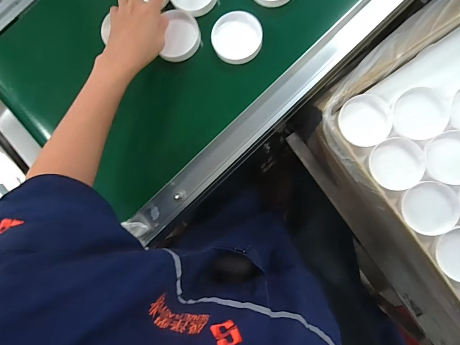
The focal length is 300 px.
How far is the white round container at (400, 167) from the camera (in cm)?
44.9
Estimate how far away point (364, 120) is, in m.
0.449
